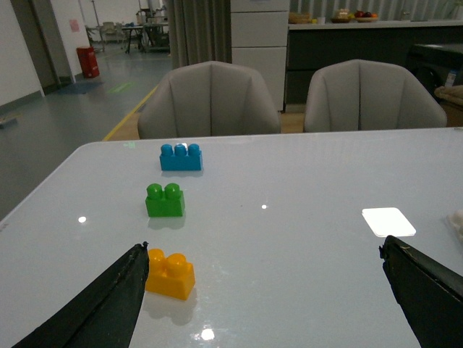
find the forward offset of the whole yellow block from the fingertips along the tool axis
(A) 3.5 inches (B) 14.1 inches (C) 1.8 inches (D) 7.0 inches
D

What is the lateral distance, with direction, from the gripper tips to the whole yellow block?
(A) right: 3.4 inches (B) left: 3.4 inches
B

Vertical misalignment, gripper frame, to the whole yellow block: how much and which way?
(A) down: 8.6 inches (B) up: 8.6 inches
A

